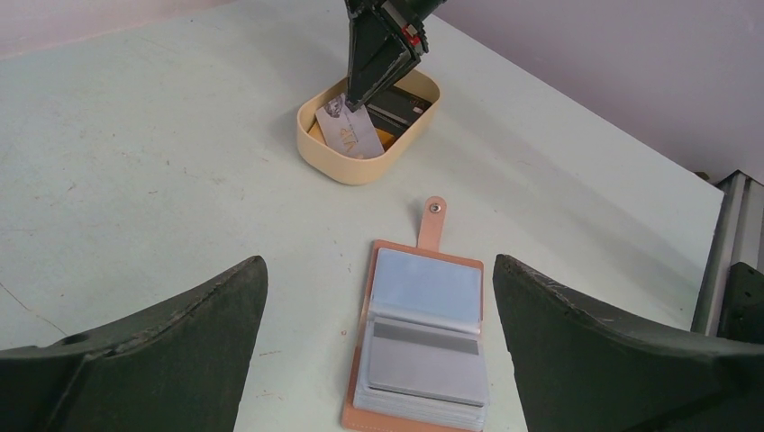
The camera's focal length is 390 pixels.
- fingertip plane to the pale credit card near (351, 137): 25 cm
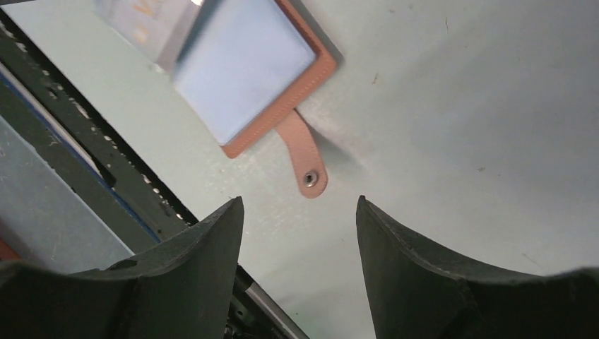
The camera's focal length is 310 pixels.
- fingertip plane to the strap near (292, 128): 7 cm
